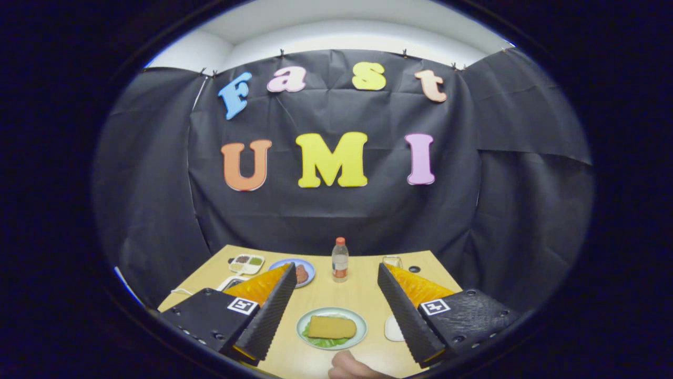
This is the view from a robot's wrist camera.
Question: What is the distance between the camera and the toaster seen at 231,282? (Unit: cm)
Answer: 33.4 centimeters

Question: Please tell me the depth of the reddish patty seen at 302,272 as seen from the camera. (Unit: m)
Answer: 0.615 meters

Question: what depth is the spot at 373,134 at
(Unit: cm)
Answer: 79.5 centimeters

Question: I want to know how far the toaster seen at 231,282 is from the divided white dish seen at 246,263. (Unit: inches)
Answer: 11.9 inches

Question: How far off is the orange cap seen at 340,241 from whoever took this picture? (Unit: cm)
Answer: 54.8 centimeters

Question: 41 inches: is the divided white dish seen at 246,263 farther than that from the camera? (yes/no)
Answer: No

